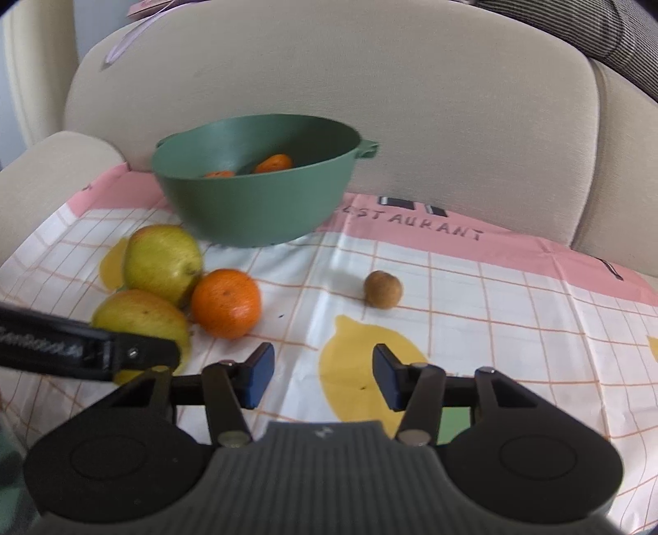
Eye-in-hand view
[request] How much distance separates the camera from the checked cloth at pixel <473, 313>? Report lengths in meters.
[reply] around 0.218 m
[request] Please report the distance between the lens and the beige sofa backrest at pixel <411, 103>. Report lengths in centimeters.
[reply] around 31.3 cm
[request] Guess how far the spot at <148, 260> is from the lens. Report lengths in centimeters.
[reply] around 18.0 cm
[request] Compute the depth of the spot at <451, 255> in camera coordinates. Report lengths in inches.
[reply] around 10.5 in
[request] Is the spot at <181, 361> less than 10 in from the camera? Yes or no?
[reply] yes
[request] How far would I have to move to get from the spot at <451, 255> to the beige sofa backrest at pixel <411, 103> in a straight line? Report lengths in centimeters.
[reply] around 19.1 cm
